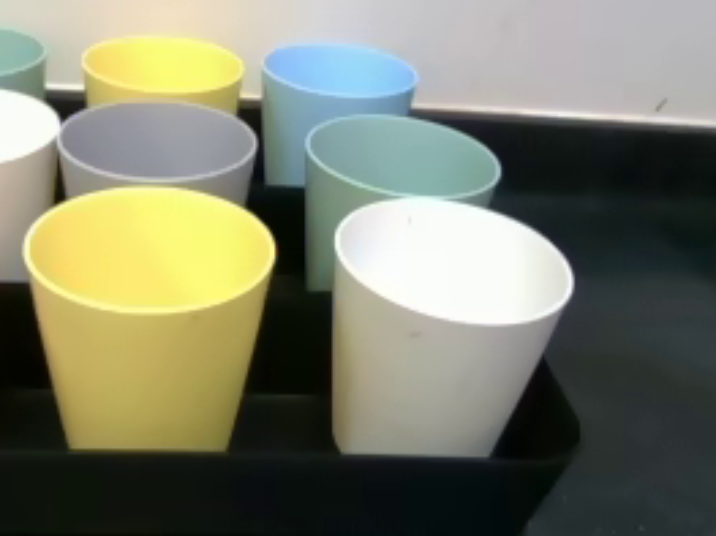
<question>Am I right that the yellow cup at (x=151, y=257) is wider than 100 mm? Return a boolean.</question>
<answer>false</answer>
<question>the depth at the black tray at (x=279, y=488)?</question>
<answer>27.2 cm</answer>
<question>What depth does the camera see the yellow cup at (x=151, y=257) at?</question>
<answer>29.5 cm</answer>
